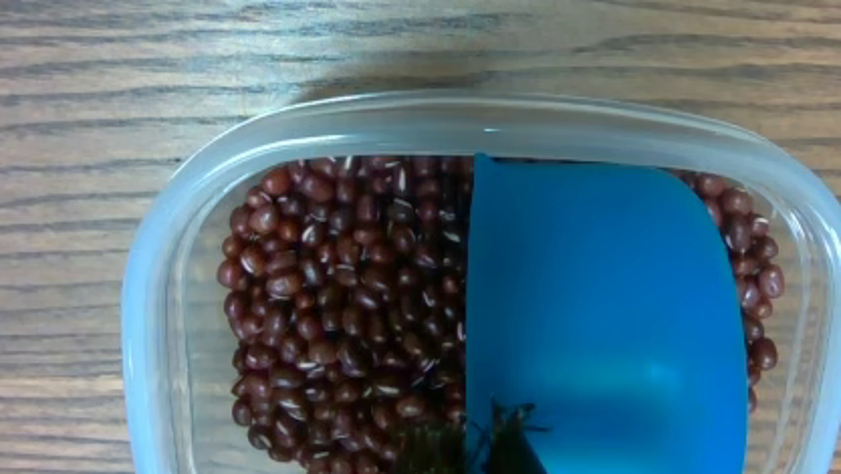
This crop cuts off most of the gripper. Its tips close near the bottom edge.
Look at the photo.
I'm trying to aim at the bowl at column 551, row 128 — tell me the sideways and up/down shift. Measure in cm.
=> 1 right / 3 up
With 3 cm more along my pointing direction, would I still be short of the bowl? (yes/no)
=> yes
